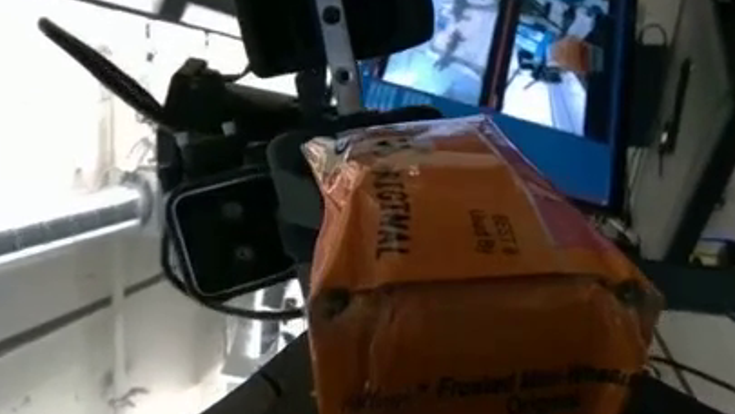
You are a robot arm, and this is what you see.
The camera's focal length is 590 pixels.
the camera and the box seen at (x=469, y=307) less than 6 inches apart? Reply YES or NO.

YES.

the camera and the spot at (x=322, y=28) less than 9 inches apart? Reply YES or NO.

YES.

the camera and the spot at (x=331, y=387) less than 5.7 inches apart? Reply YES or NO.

YES.

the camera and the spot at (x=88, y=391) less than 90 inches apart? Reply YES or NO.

NO.

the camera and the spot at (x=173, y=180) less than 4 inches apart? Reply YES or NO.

NO.

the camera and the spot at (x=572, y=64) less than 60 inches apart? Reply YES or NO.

YES.

